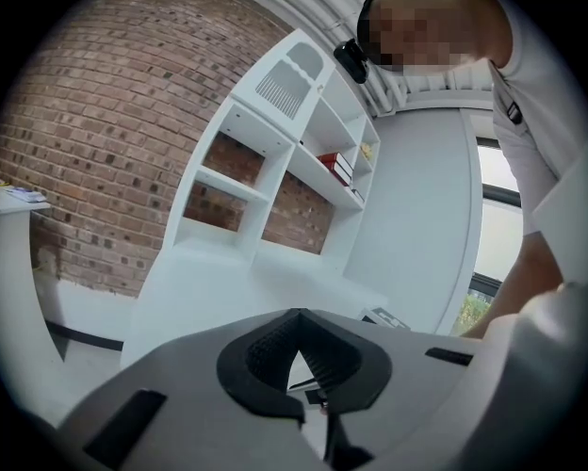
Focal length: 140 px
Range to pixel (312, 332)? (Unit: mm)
86 mm
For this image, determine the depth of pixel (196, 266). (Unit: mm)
321 mm
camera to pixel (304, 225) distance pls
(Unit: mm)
1054 mm
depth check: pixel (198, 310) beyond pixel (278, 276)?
nope
